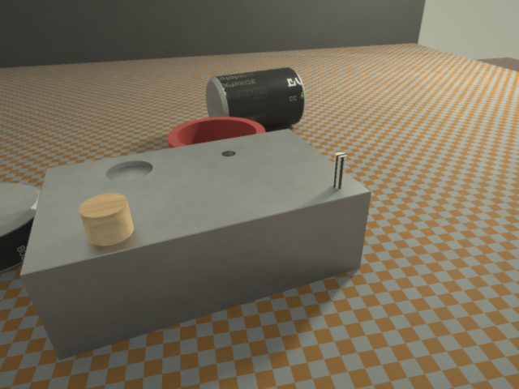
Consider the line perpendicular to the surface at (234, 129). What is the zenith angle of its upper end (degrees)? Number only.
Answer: 90
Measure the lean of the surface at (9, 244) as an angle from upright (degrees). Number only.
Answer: 0
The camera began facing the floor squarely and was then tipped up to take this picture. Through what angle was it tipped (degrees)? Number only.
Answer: 59
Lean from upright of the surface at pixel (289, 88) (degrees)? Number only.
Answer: 32
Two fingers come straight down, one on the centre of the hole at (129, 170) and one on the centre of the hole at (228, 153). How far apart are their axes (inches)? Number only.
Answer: 2.8
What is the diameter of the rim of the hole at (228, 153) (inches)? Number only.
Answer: 0.4
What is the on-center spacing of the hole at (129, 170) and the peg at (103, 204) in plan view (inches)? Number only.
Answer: 2.9
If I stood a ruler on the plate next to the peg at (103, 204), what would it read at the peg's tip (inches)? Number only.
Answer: 0.7
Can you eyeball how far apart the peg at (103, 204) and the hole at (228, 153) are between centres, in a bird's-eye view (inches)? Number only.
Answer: 4.4
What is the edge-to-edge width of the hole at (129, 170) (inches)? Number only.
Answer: 1.2
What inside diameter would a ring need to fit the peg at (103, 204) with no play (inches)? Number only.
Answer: 0.9
